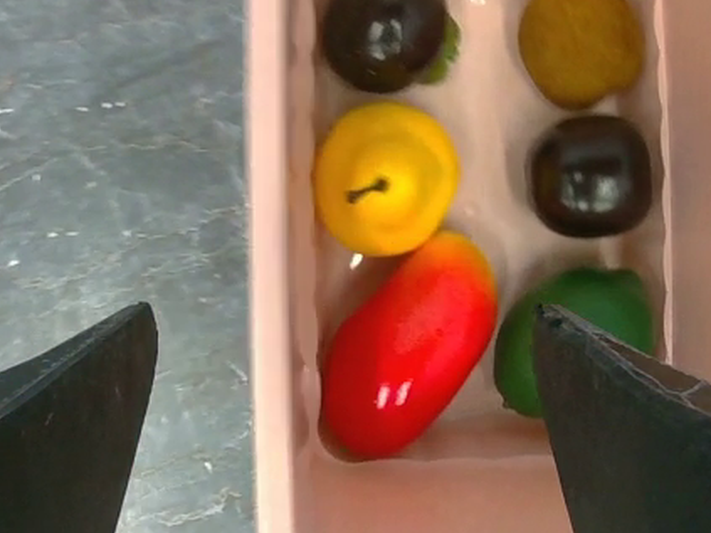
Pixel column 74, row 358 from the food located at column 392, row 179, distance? 19.3 cm
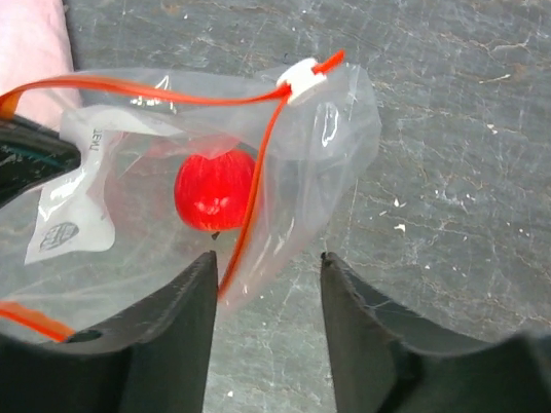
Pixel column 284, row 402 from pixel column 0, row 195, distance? 30.6 cm
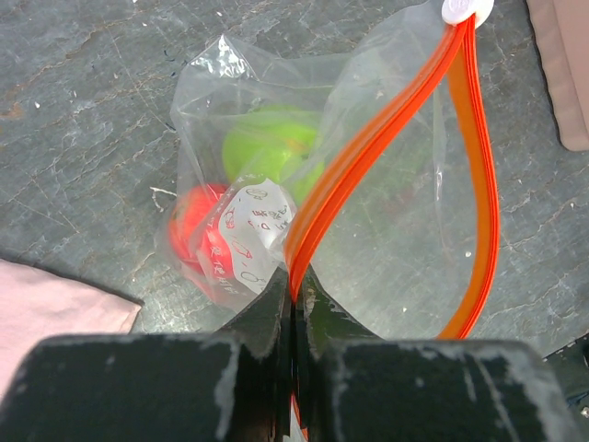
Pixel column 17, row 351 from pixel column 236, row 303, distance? 17.8 cm
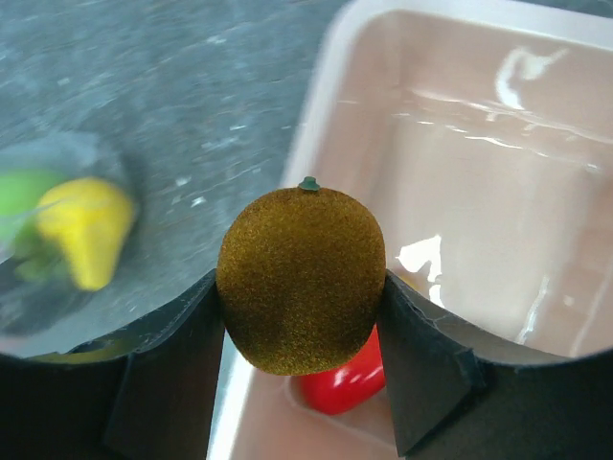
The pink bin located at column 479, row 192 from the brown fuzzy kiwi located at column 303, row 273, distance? 22.7 cm
